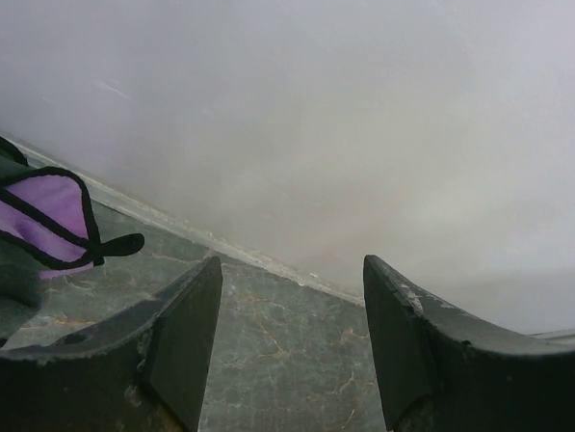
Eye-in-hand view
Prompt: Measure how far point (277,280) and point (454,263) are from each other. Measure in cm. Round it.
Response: 22 cm.

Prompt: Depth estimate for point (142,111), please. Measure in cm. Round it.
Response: 29 cm.

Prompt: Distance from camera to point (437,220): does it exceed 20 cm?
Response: Yes.

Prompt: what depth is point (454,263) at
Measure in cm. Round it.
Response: 46 cm.

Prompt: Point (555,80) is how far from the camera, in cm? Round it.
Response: 24 cm.

